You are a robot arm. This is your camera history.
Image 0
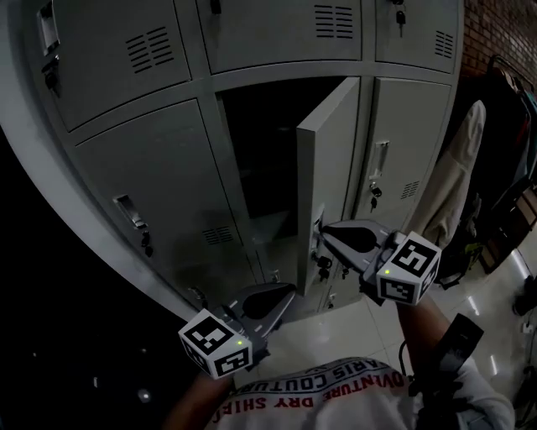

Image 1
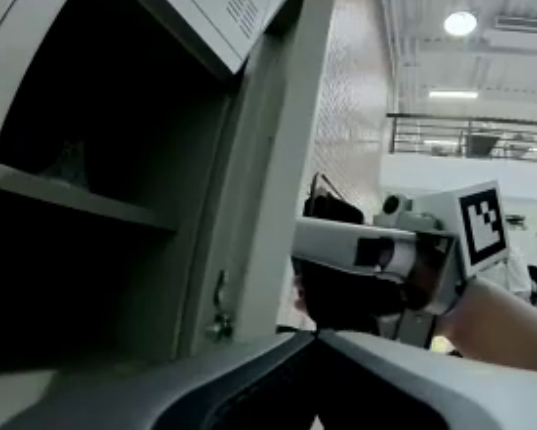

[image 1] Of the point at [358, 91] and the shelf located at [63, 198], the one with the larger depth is the point at [358, 91].
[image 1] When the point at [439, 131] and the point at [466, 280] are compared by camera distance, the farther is the point at [439, 131].
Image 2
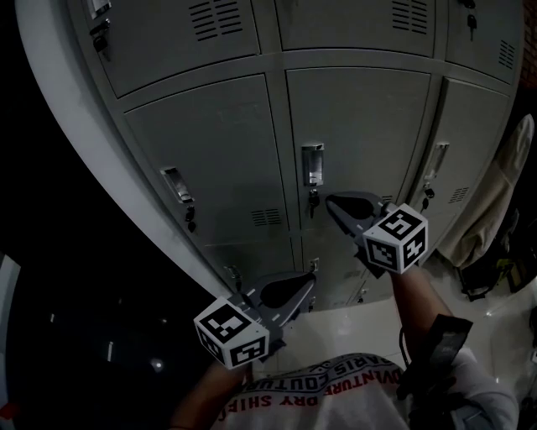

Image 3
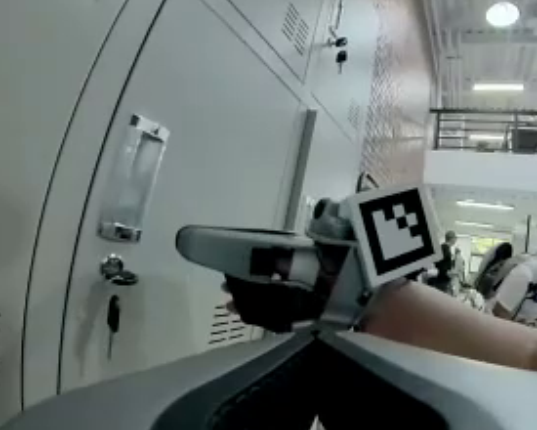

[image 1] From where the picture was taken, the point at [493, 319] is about 0.19 m away.
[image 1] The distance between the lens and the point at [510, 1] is 3.22 m.
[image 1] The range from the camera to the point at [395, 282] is 0.19 m.
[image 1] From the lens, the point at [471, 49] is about 4.40 m away.
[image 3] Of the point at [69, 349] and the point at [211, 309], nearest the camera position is the point at [69, 349].
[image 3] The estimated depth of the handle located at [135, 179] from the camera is 0.25 m.
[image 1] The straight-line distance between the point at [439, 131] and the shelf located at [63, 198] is 5.81 m.
